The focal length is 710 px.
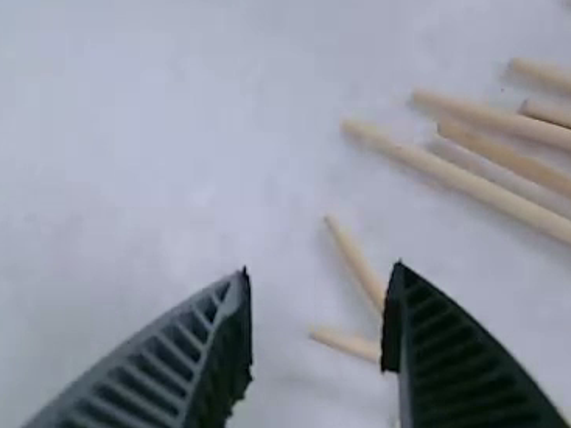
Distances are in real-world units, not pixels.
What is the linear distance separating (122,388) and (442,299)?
0.174 feet

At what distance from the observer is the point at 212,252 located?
194 mm

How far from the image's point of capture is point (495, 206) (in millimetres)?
183

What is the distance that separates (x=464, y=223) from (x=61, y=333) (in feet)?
0.363

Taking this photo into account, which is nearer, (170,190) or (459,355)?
(459,355)

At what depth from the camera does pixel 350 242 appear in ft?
0.605

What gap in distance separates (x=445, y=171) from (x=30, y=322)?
120 mm

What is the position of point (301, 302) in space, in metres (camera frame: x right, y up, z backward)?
(0.004, -0.023, -0.184)

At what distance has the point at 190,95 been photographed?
214mm

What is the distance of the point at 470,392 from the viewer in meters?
0.098

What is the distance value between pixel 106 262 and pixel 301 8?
0.320ft

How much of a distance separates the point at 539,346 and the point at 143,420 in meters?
0.109

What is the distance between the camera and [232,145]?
0.205m

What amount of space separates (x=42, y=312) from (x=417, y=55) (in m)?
0.129

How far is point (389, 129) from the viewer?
0.198 m

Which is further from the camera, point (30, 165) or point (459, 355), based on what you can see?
point (30, 165)

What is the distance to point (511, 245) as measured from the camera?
180 mm

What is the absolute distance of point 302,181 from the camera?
0.196 metres

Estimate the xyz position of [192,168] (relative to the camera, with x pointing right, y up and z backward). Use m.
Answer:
(-0.027, 0.013, -0.205)

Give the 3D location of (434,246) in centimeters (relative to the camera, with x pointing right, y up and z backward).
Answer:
(3.8, -0.8, -18.3)

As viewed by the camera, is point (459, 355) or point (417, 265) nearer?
point (459, 355)
